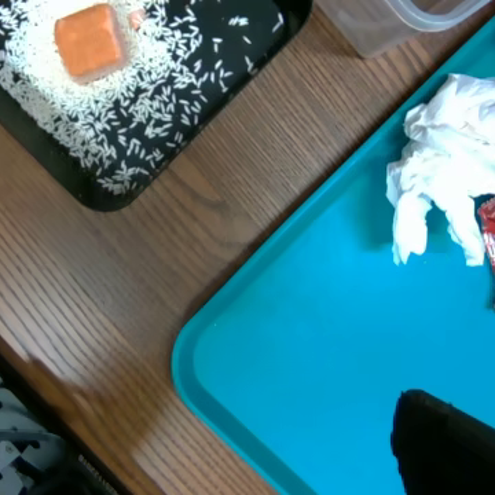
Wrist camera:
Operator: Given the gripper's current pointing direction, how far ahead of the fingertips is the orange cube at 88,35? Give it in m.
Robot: 0.232m
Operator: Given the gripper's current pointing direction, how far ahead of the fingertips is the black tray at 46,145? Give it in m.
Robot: 0.240m
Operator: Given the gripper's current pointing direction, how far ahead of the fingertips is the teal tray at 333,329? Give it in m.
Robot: 0.187m
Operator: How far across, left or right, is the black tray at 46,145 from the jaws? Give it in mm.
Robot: Left: 95mm
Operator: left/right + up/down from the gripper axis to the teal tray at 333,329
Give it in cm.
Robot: Right: 10.7cm / down: 11.7cm
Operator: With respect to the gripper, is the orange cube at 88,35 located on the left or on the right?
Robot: Left
